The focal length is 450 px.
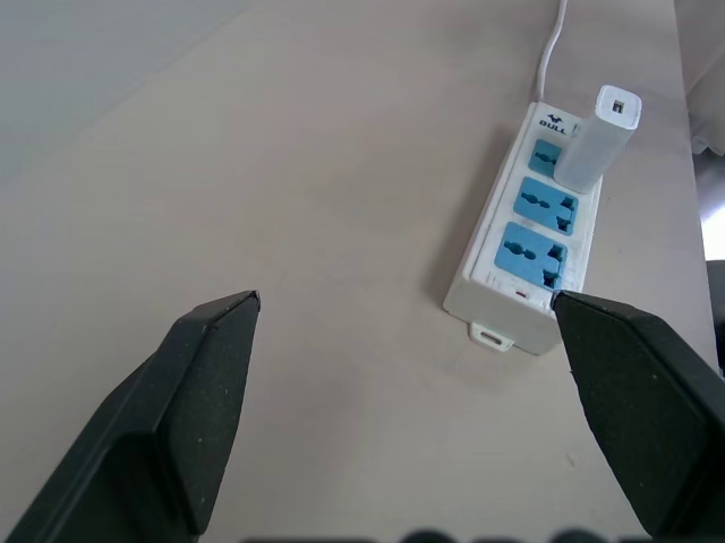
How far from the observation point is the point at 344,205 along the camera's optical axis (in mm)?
256

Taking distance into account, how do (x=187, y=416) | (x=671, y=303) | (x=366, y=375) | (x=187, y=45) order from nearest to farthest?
(x=187, y=416) → (x=366, y=375) → (x=671, y=303) → (x=187, y=45)

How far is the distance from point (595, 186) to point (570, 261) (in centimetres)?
6.6

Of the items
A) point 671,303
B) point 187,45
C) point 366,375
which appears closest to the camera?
point 366,375

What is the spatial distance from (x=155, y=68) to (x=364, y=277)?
212mm

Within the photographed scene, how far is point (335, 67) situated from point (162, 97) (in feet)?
0.415

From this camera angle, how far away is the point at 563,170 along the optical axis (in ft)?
0.801

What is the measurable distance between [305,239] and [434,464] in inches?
4.98

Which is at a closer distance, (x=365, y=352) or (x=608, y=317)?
(x=608, y=317)

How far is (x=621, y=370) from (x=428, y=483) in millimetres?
124

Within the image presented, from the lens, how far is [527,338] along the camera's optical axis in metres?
0.212

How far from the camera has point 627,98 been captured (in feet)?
0.749

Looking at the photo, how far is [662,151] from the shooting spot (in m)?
0.348

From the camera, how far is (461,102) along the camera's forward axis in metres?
0.335

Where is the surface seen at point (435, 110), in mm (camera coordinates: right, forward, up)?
(53, 324, 120)

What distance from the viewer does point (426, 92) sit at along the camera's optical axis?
33.5cm

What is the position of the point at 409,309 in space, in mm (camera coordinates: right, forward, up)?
(23, 225, -18)

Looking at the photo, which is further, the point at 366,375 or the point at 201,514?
the point at 366,375

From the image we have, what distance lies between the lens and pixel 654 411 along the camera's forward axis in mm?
68

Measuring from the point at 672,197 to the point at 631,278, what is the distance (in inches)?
3.91

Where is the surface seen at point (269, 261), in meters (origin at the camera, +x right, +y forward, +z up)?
(-0.048, 0.226, 0.006)

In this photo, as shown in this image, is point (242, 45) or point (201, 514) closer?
point (201, 514)

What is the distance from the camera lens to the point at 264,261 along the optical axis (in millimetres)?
225
